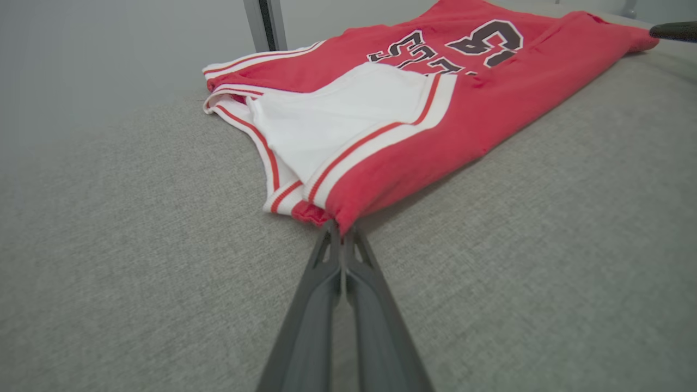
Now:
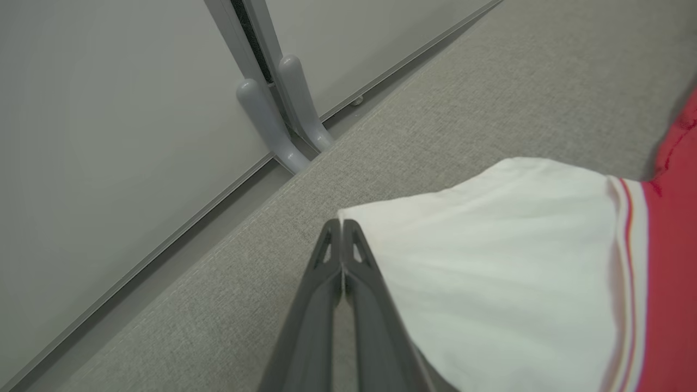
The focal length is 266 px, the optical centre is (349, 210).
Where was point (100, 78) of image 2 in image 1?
[208, 35]
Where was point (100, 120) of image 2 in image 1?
[198, 59]
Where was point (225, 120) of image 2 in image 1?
hidden
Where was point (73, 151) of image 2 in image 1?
[176, 70]
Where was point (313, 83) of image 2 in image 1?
hidden
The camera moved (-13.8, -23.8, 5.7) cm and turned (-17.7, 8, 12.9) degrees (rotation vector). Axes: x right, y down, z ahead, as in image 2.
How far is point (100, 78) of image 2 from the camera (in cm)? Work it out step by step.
Match in image 1: (208, 35)
Lens distortion: too large to triangulate
Depth by eye ≈ 26.6 cm
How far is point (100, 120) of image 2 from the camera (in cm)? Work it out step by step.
Match in image 1: (198, 59)
Lens distortion: too large to triangulate
Depth by eye ≈ 29.0 cm
